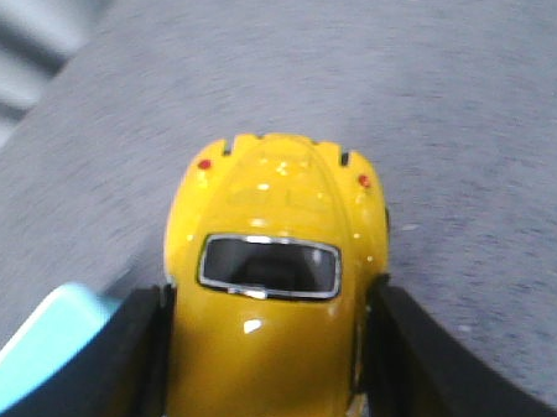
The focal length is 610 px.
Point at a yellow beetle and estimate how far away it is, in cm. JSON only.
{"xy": [277, 246], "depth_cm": 11.1}
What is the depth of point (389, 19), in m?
0.388
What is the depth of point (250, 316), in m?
0.107
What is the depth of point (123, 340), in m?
0.095
